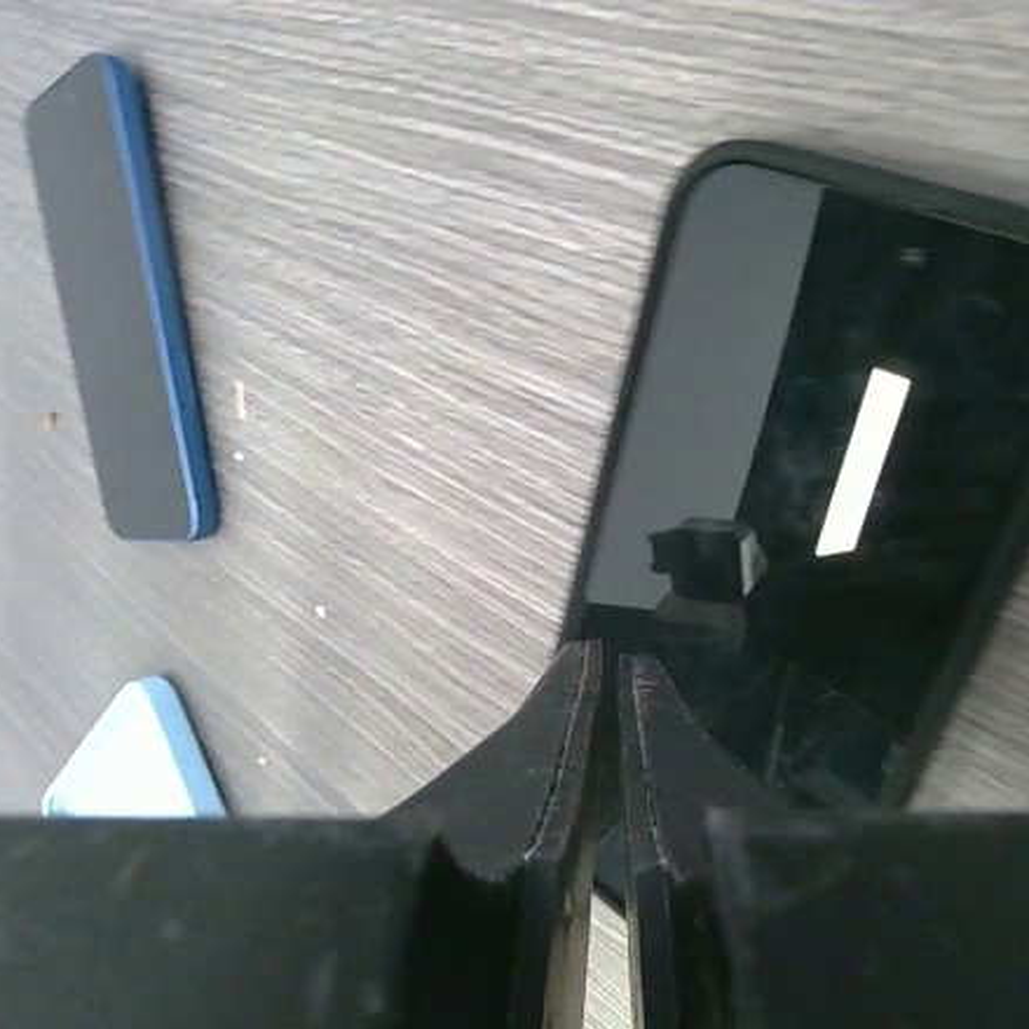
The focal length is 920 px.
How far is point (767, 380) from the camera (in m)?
0.15
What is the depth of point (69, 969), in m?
0.03
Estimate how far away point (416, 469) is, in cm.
22.5
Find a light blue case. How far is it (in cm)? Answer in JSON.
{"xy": [137, 767], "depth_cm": 36.4}
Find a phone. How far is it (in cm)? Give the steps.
Position in the image: (85, 127)
Edges: (75, 65), (163, 537)
Apparent size = √((163 - 75)² + (537 - 65)²) = 480 px
Real size ≈ 14.4 cm
Depth = focal length × real size / apparent size = 920 × 14.4 / 480 = 27.6 cm
